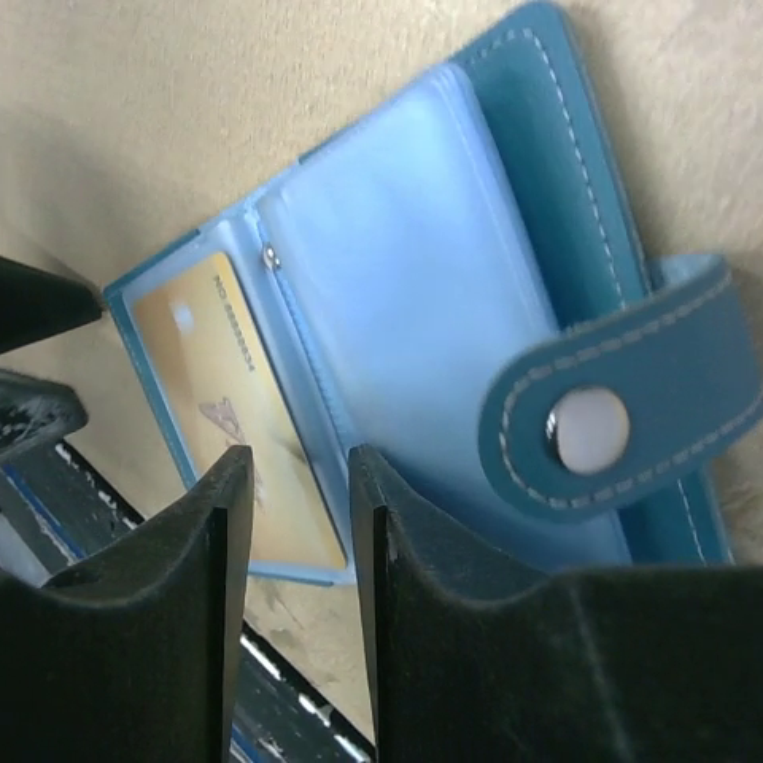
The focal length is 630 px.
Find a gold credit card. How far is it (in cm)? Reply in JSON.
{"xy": [194, 321], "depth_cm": 16.6}
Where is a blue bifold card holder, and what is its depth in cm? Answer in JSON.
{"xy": [439, 294], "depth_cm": 10.7}
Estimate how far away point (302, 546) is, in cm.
16.6
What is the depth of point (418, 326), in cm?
11.3
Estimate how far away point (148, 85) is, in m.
0.164
